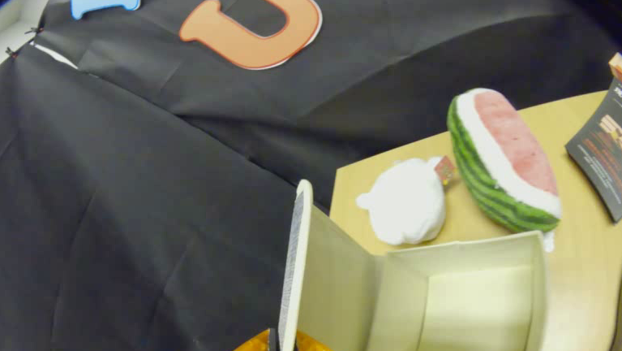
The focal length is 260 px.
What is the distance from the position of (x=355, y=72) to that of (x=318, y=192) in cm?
58.3

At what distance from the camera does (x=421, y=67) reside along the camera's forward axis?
1.705 ft

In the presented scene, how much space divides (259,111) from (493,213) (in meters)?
0.658

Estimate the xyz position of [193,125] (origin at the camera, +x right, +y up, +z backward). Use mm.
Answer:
(-395, 211, -823)

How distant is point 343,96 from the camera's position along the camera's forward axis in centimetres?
65.1

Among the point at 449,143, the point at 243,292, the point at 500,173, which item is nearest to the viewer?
the point at 500,173

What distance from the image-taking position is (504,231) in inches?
13.50

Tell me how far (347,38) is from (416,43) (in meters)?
0.153

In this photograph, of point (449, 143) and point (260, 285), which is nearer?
point (449, 143)

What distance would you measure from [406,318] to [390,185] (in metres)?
0.258

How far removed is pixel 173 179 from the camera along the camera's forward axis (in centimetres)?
76.3

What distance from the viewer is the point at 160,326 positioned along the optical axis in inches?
25.35

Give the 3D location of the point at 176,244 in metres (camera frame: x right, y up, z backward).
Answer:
(-0.437, -0.245, -0.740)

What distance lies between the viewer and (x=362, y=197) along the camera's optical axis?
534 mm

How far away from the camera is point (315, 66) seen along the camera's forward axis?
59.0cm

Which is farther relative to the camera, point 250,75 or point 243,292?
point 243,292

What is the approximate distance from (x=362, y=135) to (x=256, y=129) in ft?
1.058

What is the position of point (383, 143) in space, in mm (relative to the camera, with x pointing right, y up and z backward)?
(215, 115, -759)

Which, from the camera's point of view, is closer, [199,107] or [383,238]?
[383,238]

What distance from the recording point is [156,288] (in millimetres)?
673

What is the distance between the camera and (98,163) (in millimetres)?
623

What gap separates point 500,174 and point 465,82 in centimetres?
35.2

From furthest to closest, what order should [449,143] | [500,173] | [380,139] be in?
[380,139], [449,143], [500,173]
